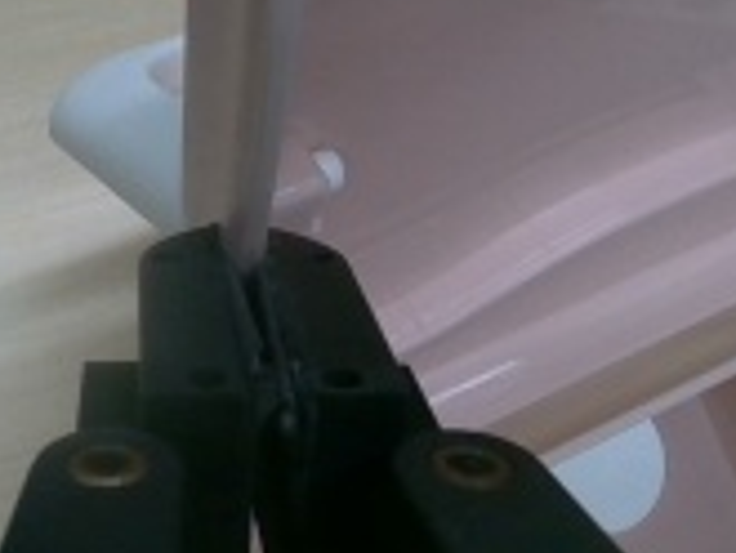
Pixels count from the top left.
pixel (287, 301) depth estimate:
9.6 cm
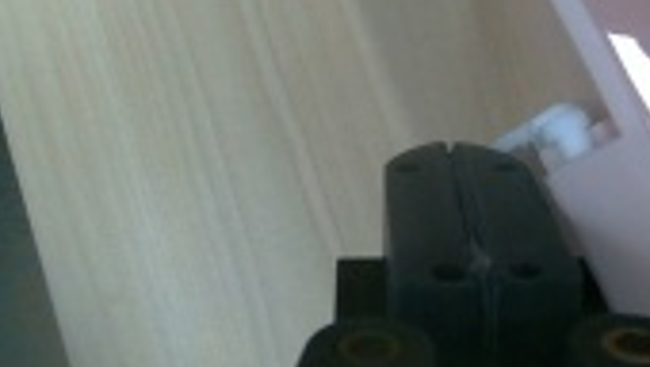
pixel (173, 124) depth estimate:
23.6 cm
